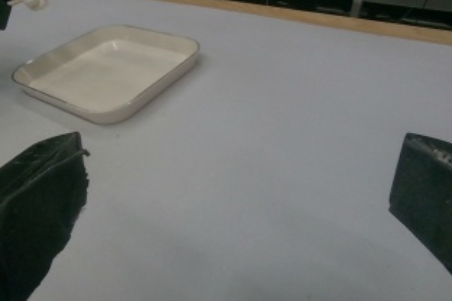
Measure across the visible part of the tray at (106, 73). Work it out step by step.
Physical size ≈ 15.7 cm
Edge pixels: (50, 102), (187, 37)
Size in the image = √((187 − 50)² + (102 − 37)²) = 152 px
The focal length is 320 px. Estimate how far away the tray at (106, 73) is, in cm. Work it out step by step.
Depth = focal length × physical size ÷ size in the image = 320 × 15.7 ÷ 152 = 33.1 cm
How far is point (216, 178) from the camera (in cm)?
21.2
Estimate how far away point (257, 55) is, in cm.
34.4
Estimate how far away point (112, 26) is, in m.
0.390
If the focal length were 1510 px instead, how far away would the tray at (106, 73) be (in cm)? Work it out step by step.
Depth = focal length × physical size ÷ size in the image = 1510 × 15.7 ÷ 152 = 156.0 cm
